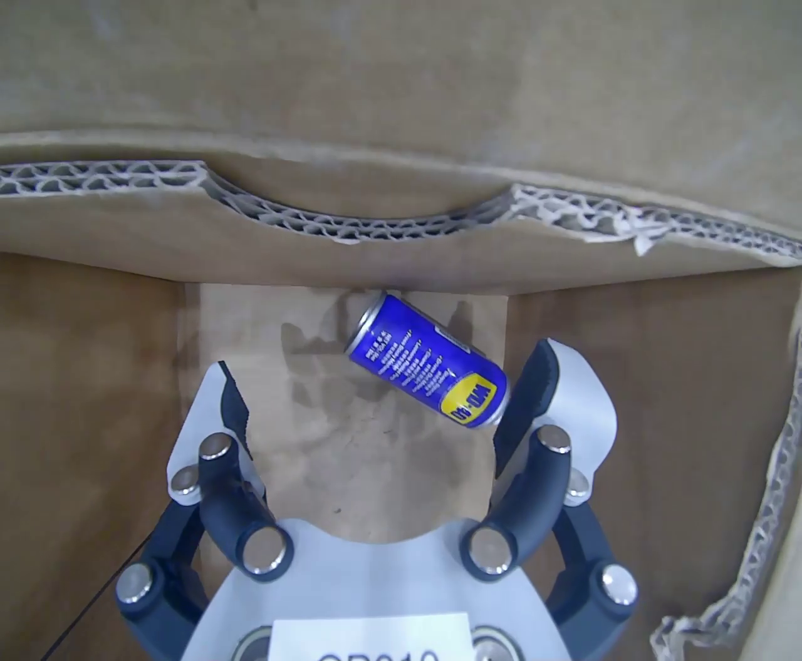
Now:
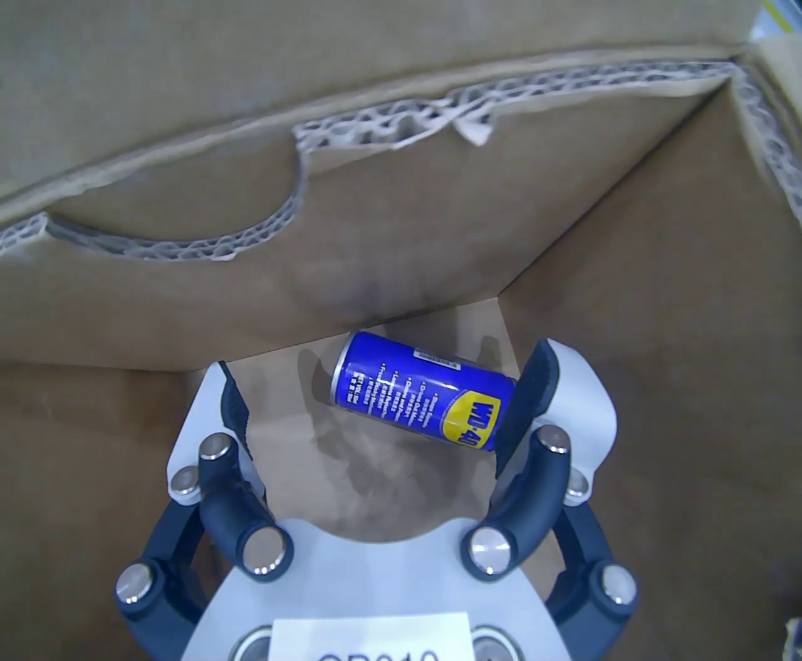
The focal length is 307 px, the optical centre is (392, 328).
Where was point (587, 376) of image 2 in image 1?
on the gripper
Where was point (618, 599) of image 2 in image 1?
on the gripper
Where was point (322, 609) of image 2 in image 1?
on the gripper
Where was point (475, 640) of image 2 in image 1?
on the gripper
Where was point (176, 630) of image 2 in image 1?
on the gripper
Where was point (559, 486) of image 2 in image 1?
on the gripper
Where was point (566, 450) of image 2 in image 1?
on the gripper
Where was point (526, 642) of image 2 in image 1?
on the gripper
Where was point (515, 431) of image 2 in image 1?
on the gripper
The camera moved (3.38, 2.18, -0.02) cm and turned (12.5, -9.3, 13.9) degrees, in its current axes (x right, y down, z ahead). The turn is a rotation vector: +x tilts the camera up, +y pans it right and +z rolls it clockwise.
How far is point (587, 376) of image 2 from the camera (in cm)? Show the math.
Match in image 1: it moves with the camera, so can't triangulate
Depth by eye ~ 8.7 cm
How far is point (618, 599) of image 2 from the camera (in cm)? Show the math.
Match in image 1: it moves with the camera, so can't triangulate
Depth by eye ~ 6.1 cm
